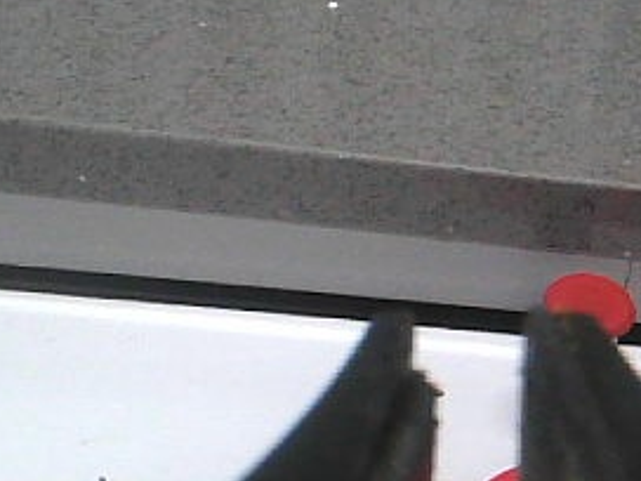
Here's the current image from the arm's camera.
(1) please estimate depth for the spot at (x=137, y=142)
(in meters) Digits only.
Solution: 0.534
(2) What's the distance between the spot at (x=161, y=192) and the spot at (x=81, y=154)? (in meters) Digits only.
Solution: 0.039
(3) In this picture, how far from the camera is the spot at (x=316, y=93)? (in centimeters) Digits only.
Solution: 56.9
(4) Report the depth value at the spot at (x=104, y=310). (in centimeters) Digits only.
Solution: 58.3
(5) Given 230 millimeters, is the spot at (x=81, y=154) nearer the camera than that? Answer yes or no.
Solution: no
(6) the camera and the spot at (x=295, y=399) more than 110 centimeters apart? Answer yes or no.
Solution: no
